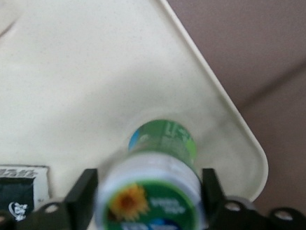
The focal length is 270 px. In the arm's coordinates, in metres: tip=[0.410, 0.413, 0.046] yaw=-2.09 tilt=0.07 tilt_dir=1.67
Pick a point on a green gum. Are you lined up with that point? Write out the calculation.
Green gum: pixel (150, 217)
Spot straight below the gripper: (151, 178)
Gap right in the image ≈ 0.004 m
Gap up in the image ≈ -0.002 m
Image right, in the arm's axes = (cos(yaw), sin(yaw)) = (cos(-2.09), sin(-2.09)) = (-0.496, -0.868)
Image up, in the arm's axes = (-sin(yaw), cos(yaw)) = (0.868, -0.496)
Move = gap right × image right + gap up × image up = 0.004 × (-0.496, -0.868) + (-0.002) × (0.868, -0.496) = (-0.004, -0.002) m
New position = tip + move = (0.410, 0.413) + (-0.004, -0.002) = (0.406, 0.411) m
Distance to move = √((-0.004)² + (-0.002)²) = 0.004 m
Lined up (within 0.02 m)? 0.004 < 0.02, so yes
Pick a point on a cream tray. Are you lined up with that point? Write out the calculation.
Cream tray: pixel (81, 43)
Spot straight below the gripper: (151, 178)
Gap right in the image ≈ -0.054 m
Gap up in the image ≈ 0.078 m
Image right, in the arm's axes = (cos(yaw), sin(yaw)) = (cos(-2.09), sin(-2.09)) = (-0.496, -0.868)
Image up, in the arm's axes = (-sin(yaw), cos(yaw)) = (0.868, -0.496)
Move = gap right × image right + gap up × image up = -0.054 × (-0.496, -0.868) + 0.078 × (0.868, -0.496) = (0.094, 0.008) m
New position = tip + move = (0.410, 0.413) + (0.094, 0.008) = (0.504, 0.421) m
Distance to move = √(0.094² + 0.008²) = 0.094 m
Lined up (within 0.02 m)? 0.094 ≥ 0.02, so no
